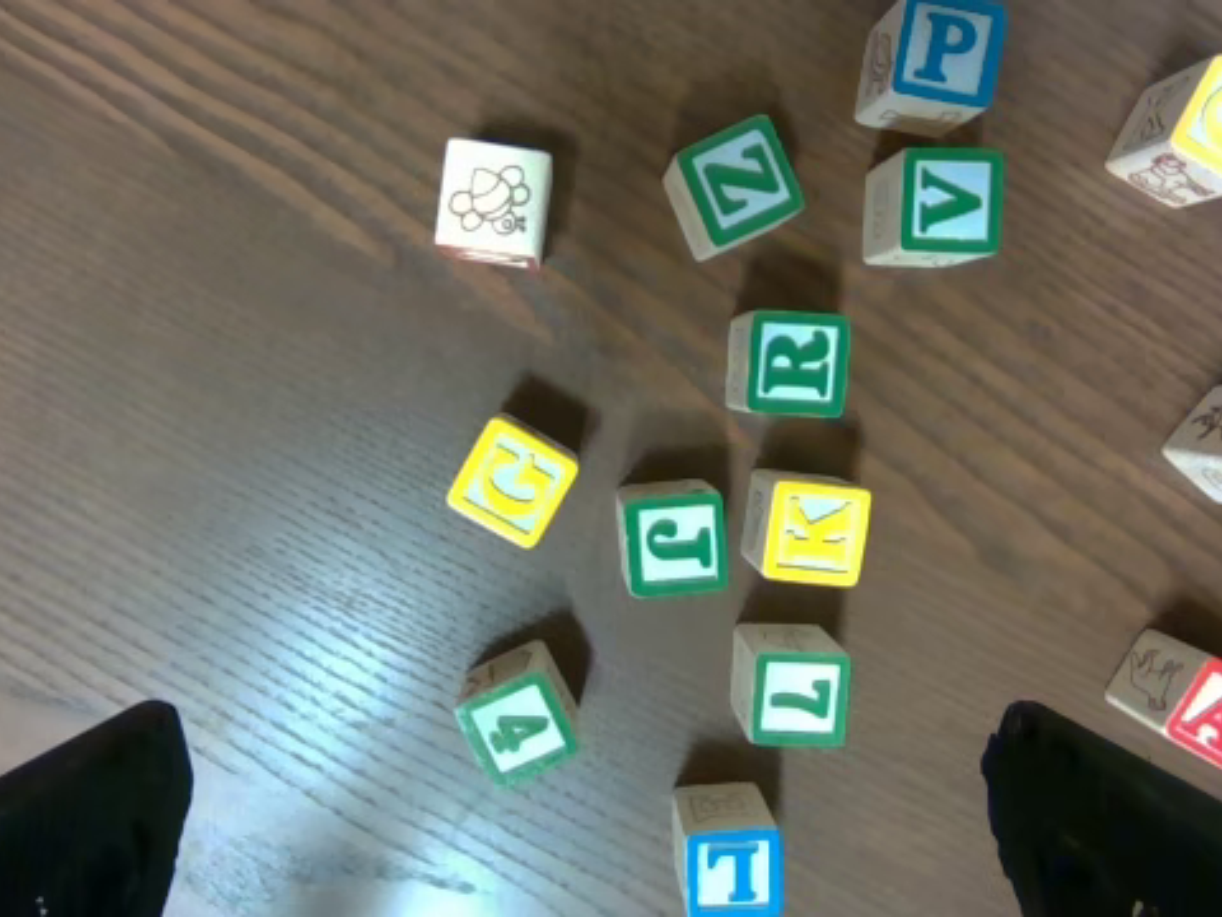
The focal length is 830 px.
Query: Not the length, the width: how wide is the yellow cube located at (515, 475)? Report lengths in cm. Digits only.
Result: 3.0
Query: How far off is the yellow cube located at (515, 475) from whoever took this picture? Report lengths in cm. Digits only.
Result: 24.6
